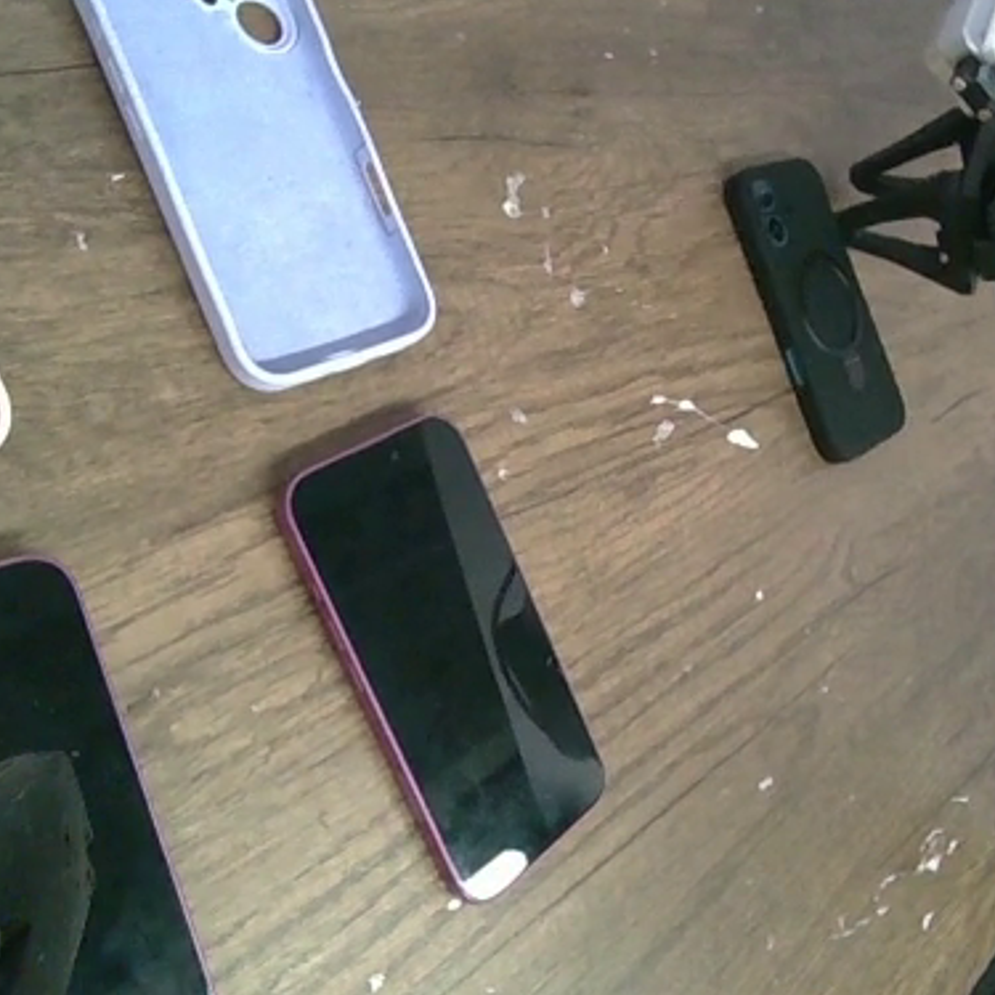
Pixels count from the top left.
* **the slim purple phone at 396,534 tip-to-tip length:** 14.6 cm
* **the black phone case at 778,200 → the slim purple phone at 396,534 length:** 28.2 cm
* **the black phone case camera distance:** 51.0 cm
